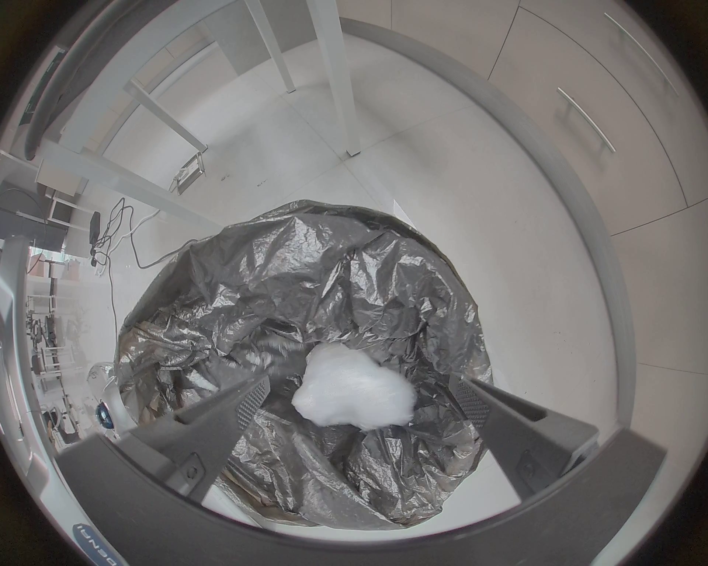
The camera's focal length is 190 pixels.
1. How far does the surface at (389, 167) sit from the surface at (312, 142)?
Approximately 0.200 metres
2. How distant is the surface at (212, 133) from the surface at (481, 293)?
Approximately 0.901 metres
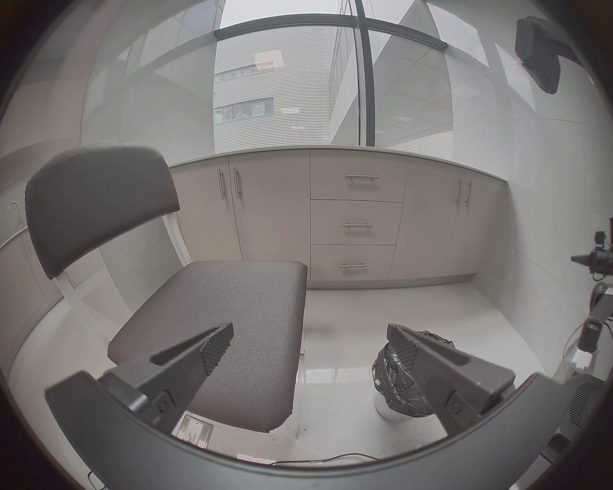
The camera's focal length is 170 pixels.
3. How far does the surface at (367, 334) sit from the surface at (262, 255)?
Approximately 0.655 metres
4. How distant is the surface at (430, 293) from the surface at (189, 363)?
Approximately 1.234 metres
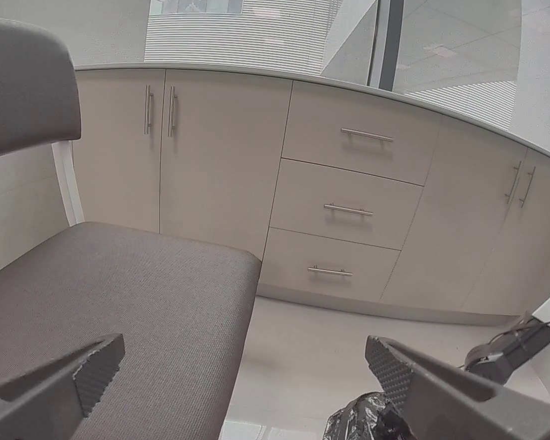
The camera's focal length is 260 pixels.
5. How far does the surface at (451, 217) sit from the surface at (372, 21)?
Approximately 0.911 metres
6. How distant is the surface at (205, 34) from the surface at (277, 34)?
Approximately 0.339 metres
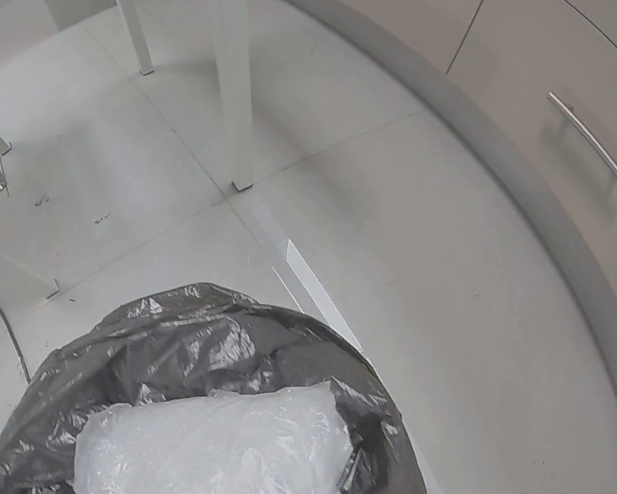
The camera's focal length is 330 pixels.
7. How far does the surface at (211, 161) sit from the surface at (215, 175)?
Approximately 0.030 metres
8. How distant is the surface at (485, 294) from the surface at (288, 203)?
Approximately 0.327 metres
